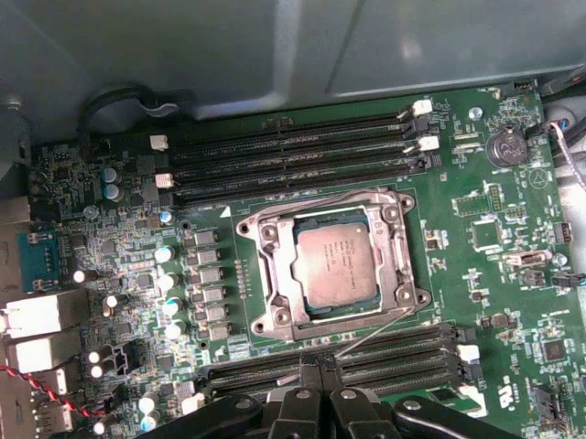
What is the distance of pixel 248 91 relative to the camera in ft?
0.616

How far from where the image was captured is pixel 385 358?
0.200 metres

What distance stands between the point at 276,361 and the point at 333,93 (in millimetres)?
151

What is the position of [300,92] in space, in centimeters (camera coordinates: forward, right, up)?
(19.1, 0.4, 7.0)

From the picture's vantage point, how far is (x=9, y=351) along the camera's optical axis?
6.48 inches

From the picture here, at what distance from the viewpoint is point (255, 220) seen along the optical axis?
0.662 ft

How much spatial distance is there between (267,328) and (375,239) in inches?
3.05

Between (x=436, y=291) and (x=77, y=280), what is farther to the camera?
(x=436, y=291)

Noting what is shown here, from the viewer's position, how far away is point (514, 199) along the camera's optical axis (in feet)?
0.707

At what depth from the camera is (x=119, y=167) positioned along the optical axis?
20.1cm

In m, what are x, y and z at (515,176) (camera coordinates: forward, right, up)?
(0.216, 0.134, 0.028)

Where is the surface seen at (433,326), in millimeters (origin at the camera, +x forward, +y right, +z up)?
(204, 79, -58)

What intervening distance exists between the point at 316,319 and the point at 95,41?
0.163 metres

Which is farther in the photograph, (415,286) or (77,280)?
(415,286)

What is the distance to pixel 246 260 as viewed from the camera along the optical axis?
0.663 feet

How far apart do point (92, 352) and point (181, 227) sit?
78 millimetres

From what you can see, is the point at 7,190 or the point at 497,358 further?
the point at 497,358

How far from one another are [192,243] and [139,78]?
8.7 cm

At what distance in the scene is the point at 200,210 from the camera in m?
0.202

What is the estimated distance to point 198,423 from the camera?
92 mm

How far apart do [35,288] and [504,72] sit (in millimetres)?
286
